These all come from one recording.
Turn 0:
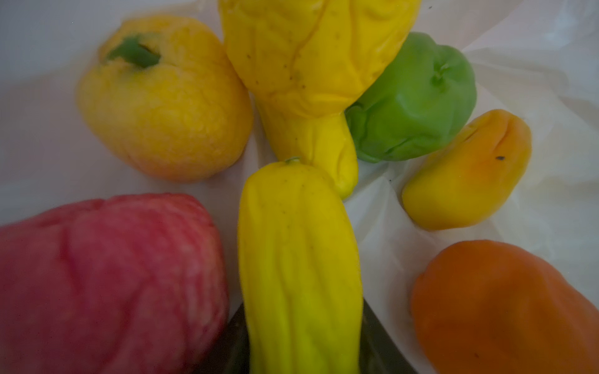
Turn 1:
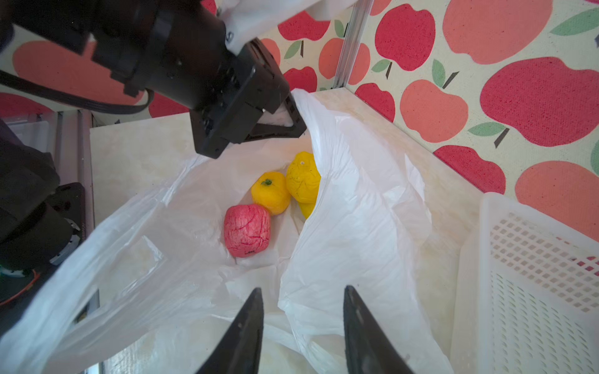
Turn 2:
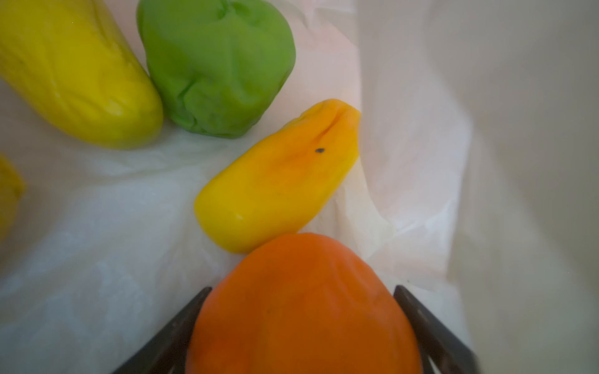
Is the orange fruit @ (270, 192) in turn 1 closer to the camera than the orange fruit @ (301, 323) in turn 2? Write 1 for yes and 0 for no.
0
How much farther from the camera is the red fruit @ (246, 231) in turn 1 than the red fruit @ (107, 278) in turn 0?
0.221 meters
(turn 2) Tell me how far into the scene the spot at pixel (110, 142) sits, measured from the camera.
about 0.088 meters
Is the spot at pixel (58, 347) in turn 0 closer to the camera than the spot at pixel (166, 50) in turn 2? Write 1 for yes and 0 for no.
1
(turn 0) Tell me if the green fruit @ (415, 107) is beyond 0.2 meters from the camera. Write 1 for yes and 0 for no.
0
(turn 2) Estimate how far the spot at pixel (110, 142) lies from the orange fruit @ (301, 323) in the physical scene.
about 0.100 meters
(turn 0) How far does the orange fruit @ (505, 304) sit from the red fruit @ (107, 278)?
about 0.135 meters
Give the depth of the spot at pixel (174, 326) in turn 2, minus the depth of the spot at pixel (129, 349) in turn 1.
-0.154 meters
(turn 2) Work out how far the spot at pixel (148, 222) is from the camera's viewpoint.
about 0.102 meters
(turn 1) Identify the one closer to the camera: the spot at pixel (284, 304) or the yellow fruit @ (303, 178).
the spot at pixel (284, 304)
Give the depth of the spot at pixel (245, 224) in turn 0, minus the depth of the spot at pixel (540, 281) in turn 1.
-0.268 meters
